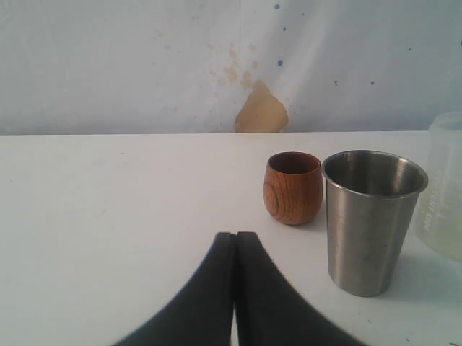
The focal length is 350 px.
[INFO] the brown cup @ (292, 188) sideways correction: 2.8 in to the right
[INFO] depth at the frosted tub @ (447, 188): 14.3 in
[INFO] the steel tumbler @ (372, 220) left/right from fingers: 4.6 in to the right
[INFO] the frosted tub @ (447, 188) horizontal side vs hand: right
[INFO] tool tip to the brown cup @ (292, 188) along axis: 10.5 in
